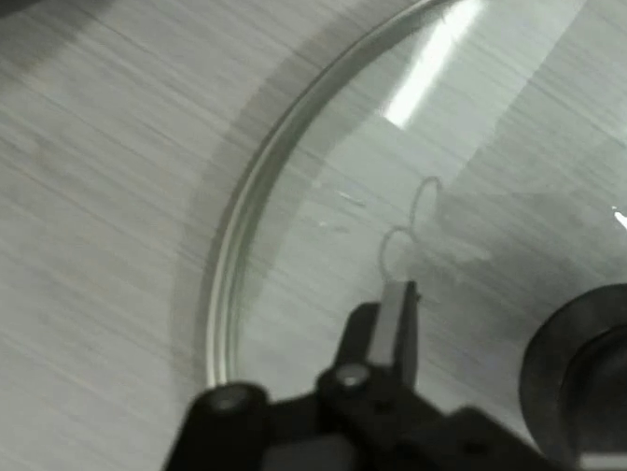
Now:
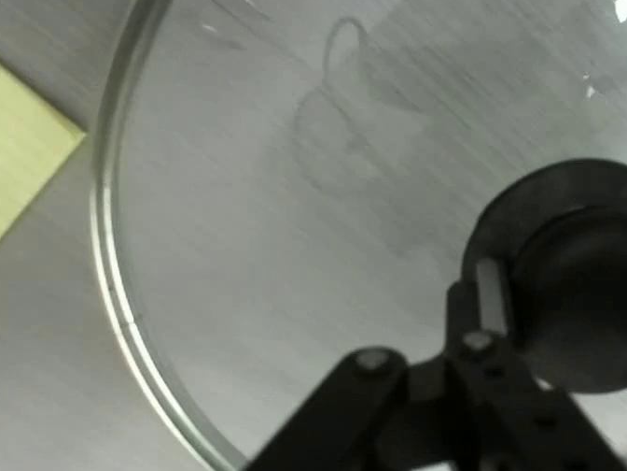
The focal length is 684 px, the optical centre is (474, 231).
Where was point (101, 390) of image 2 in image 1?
out of view
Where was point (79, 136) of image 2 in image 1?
out of view
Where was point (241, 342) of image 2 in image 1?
out of view
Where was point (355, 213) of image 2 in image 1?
out of view
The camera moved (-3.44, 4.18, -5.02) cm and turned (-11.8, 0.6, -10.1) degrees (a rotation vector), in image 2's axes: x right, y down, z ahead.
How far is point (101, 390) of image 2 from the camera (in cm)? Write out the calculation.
Same point in image 1: out of view, so can't triangulate
Depth by eye ≈ 32.8 cm
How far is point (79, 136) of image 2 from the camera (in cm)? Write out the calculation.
Same point in image 1: out of view, so can't triangulate
Depth by eye ≈ 28.4 cm
